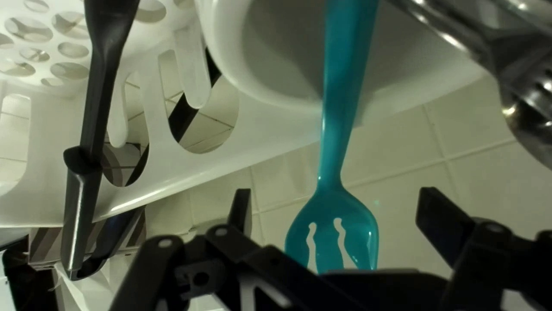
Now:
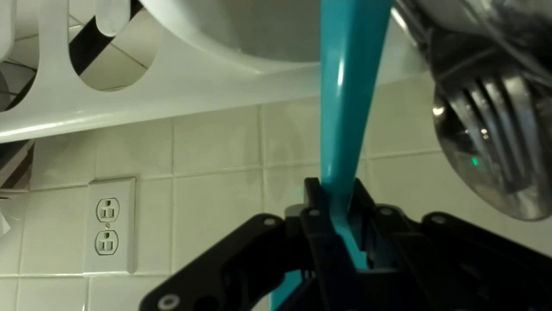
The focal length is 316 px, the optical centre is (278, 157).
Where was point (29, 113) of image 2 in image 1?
[149, 182]
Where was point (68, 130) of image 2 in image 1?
[179, 190]
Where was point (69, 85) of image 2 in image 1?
[174, 154]
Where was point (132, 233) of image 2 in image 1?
hidden
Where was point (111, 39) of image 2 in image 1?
[199, 109]
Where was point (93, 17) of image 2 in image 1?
[183, 95]
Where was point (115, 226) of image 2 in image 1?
hidden
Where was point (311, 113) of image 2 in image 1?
[376, 129]
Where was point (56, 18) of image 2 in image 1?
[155, 103]
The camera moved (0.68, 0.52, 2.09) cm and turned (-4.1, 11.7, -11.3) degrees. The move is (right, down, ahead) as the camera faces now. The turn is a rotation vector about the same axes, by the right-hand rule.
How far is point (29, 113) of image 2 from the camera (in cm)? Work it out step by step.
Same point in image 1: (149, 182)
Lens distortion: small
With the camera's turn undone = (149, 182) rotated by (4.1, -11.7, 11.3) degrees = (66, 125)
Shift in x = 66 - 29 = 37 px
Pixels from centre = 66 - 278 = -212 px
Depth = (focal length × move right - pixels from centre × move ahead) / shift = (316 × 0.68 - (-212) × 2.09) / 37 = (214.88 - (-443.08)) / 37 = 657.96 / 37 = 17.8 cm
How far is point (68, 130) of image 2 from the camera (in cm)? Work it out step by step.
Same point in image 1: (179, 190)
Lens distortion: small
With the camera's turn undone = (179, 190) rotated by (4.1, -11.7, 11.3) degrees = (100, 141)
Shift in x = 100 - 68 = 32 px
Pixels from centre = 100 - 278 = -178 px
Depth = (focal length × move right - pixels from centre × move ahead) / shift = (316 × 0.68 - (-178) × 2.09) / 32 = (214.88 - (-372.02)) / 32 = 586.9 / 32 = 18.3 cm
